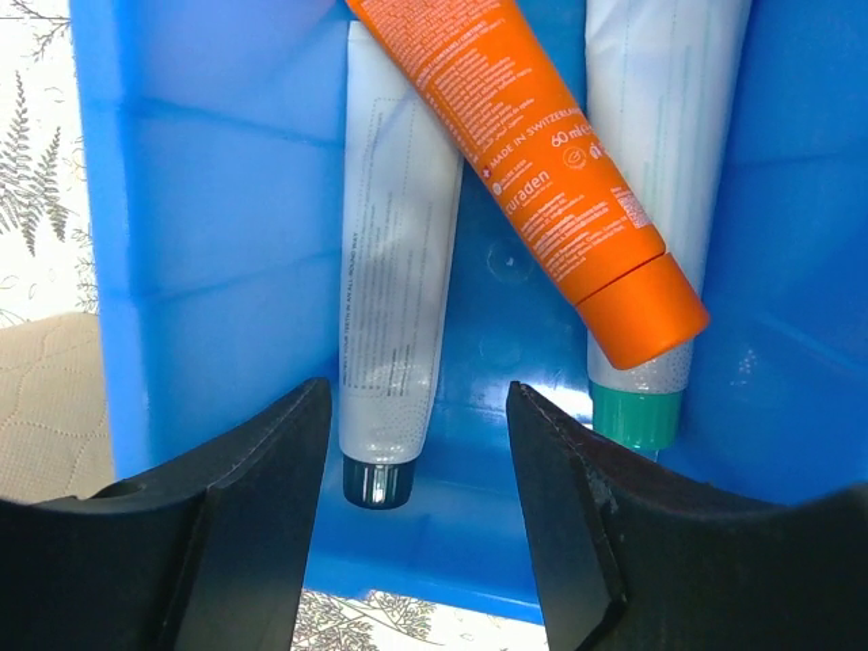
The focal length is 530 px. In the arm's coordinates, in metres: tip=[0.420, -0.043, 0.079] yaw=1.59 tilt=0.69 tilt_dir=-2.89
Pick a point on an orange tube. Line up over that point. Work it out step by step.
Orange tube: pixel (471, 54)
Going straight down, the gripper lands at: (444, 353)
Offset right in the image ≈ 0.010 m
Offset up in the image ≈ 0.095 m
Image right, in the arm's axes = (cos(yaw), sin(yaw)) = (cos(1.59), sin(1.59)) = (-0.019, 1.000)
Image up, in the arm's axes = (-sin(yaw), cos(yaw)) = (-1.000, -0.019)
Move = offset right × image right + offset up × image up = 0.010 × (-0.019, 1.000) + 0.095 × (-1.000, -0.019) = (-0.095, 0.008) m
Goal = tip + move = (0.420, -0.043) + (-0.095, 0.008) = (0.325, -0.035) m
Distance to move = √((-0.095)² + 0.008²) = 0.095 m
Lined up already (within 0.02 m)? 0.095 ≥ 0.02, so no
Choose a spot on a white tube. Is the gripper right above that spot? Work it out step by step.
White tube: pixel (402, 163)
Going straight down, the gripper lands at: (444, 353)
Offset right in the image ≈ -0.014 m
Offset up in the image ≈ 0.066 m
Image right, in the arm's axes = (cos(yaw), sin(yaw)) = (cos(1.59), sin(1.59)) = (-0.019, 1.000)
Image up, in the arm's axes = (-sin(yaw), cos(yaw)) = (-1.000, -0.019)
Move = offset right × image right + offset up × image up = -0.014 × (-0.019, 1.000) + 0.066 × (-1.000, -0.019) = (-0.066, -0.015) m
Goal = tip + move = (0.420, -0.043) + (-0.066, -0.015) = (0.354, -0.058) m
Distance to move = √((-0.066)² + (-0.015)²) = 0.068 m
Lined up (within 0.02 m)? 0.068 ≥ 0.02, so no
